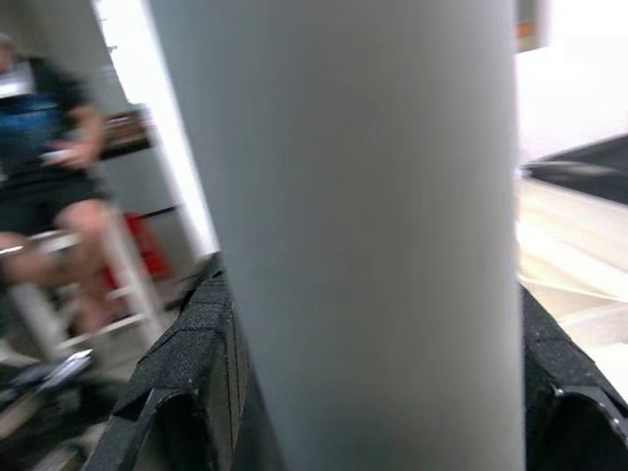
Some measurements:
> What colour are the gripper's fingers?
The gripper's fingers are black.
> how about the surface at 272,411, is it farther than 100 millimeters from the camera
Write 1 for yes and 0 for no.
0
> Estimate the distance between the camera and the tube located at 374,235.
The distance between the lens and the tube located at 374,235 is 51 millimeters.
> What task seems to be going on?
The gripper seems to be grasping or holding a smooth grey object.
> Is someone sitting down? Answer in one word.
Yes
